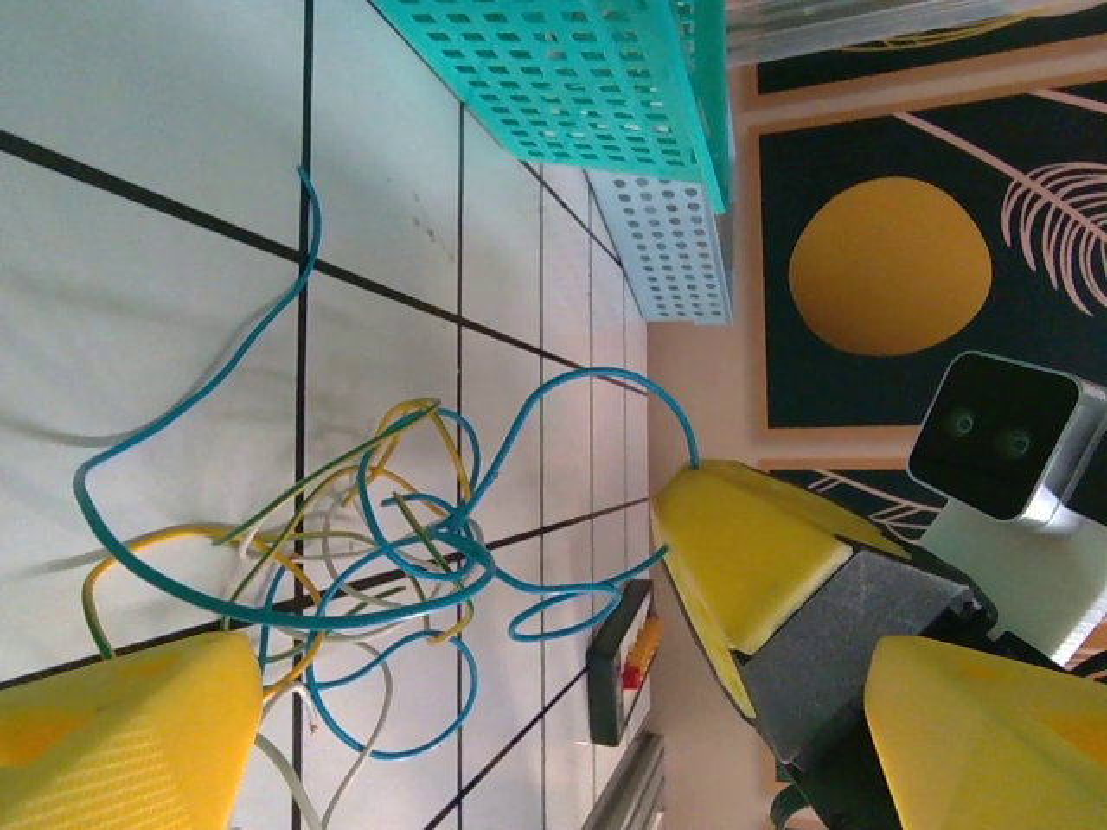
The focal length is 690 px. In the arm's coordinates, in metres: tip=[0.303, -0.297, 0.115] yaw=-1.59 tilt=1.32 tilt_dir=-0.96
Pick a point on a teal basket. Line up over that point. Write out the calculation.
Teal basket: at (606, 85)
Spot straight below the gripper: (27, 626)
Gap right in the image ≈ 0.128 m
Gap up in the image ≈ 0.175 m
Image right, in the arm's axes = (cos(yaw), sin(yaw)) = (cos(-1.59), sin(-1.59)) = (-0.019, -1.000)
Image up, in the arm's axes = (-sin(yaw), cos(yaw)) = (1.000, -0.019)
Move = gap right × image right + gap up × image up = 0.128 × (-0.019, -1.000) + 0.175 × (1.000, -0.019) = (0.173, -0.131) m
Goal = tip + move = (0.303, -0.297) + (0.173, -0.131) = (0.476, -0.428) m
Length of the move = √(0.173² + (-0.131)²) = 0.217 m
Lined up before moving (within 0.02 m)? 0.217 ≥ 0.02, so no
